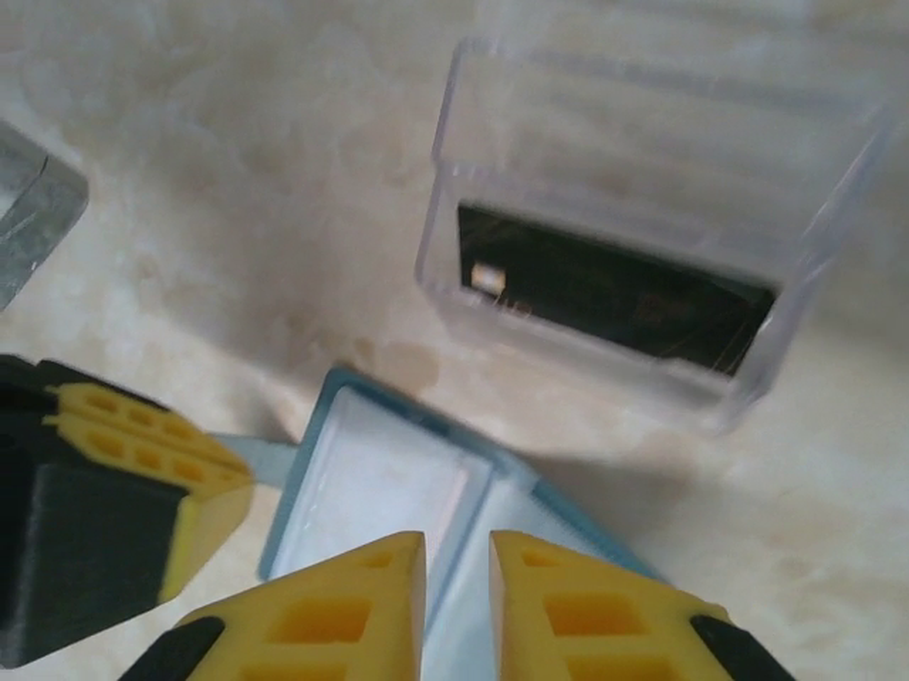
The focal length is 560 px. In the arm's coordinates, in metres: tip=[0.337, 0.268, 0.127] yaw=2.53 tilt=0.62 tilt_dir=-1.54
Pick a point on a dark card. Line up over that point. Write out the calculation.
Dark card: at (655, 305)
Going straight down, the gripper lands at: (580, 455)
Offset right in the image ≈ 0.027 m
Offset up in the image ≈ 0.048 m
Image right, in the arm's axes = (cos(yaw), sin(yaw)) = (cos(2.53), sin(2.53)) = (-0.819, 0.574)
Image up, in the arm's axes = (-sin(yaw), cos(yaw)) = (-0.574, -0.819)
Move = offset right · image right + offset up · image up = 0.027 · (-0.819, 0.574) + 0.048 · (-0.574, -0.819) = (-0.050, -0.024) m
Target = tip + move = (0.337, 0.268) + (-0.050, -0.024) = (0.287, 0.244) m
Length of the move = √((-0.050)² + (-0.024)²) = 0.055 m
Lined up before moving (within 0.02 m)? 0.055 ≥ 0.02, so no
